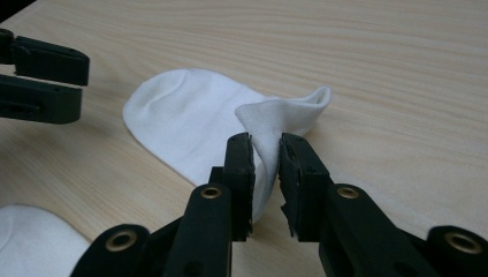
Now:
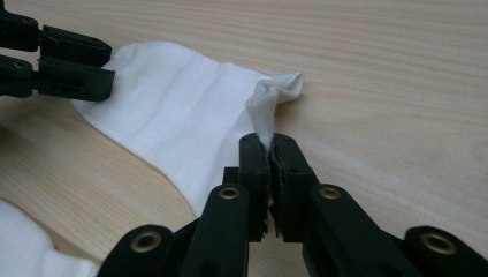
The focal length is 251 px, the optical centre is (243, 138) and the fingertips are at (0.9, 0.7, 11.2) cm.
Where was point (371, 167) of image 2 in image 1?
[401, 205]
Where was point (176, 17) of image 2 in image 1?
[212, 48]
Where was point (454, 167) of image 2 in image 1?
[481, 211]
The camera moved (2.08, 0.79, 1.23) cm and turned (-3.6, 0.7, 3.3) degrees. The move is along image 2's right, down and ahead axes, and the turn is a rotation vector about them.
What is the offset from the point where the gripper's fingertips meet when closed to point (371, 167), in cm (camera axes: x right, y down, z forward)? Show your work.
In image 1: (401, 205)
Lens distortion: small
Without the rotation = (401, 205) rotated by (3.6, -0.7, -3.3) degrees = (398, 179)
Disparity in x = 398 - 371 = 27 px
Pixels from centre = 398 - 243 = 155 px
Depth = (focal length * move right - pixels from centre * move ahead) / disparity = (251 * 2.08 - 155 * 1.23) / 27 = (522.08 - 190.65) / 27 = 331.43 / 27 = 12.3 cm
Right of the camera = (x - centre x) * depth / focal length = (371 - 243) * 12.3 / 251 = 6.3 cm
Down from the camera = (y - centre y) * depth / focal length = (167 - 138) * 12.3 / 251 = 1.4 cm
From the fingertips = (right, down, depth) - fingertips = (6.3, 1.4, 12.3) - (0.9, 0.7, 11.2) = (5.4, 0.7, 1.1) cm
Between the fingers? no
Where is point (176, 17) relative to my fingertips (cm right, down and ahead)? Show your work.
In image 1: (212, 48)
Lens distortion: small
Without the rotation = (212, 48) rotated by (3.6, -0.7, -3.3) degrees = (202, 32)
Disparity in x = 202 - 176 = 26 px
Pixels from centre = 202 - 243 = -41 px
Depth = (focal length * move right - pixels from centre * move ahead) / disparity = (251 * 2.08 - (-41) * 1.23) / 26 = (522.08 - (-50.43)) / 26 = 572.51 / 26 = 22.0 cm
Right of the camera = (x - centre x) * depth / focal length = (176 - 243) * 22.0 / 251 = -5.9 cm
Down from the camera = (y - centre y) * depth / focal length = (17 - 138) * 22.0 / 251 = -10.6 cm
From the fingertips = (right, down, depth) - fingertips = (-5.9, -10.6, 22.0) - (0.9, 0.7, 11.2) = (-6.8, -11.3, 10.8) cm
Between the fingers? no
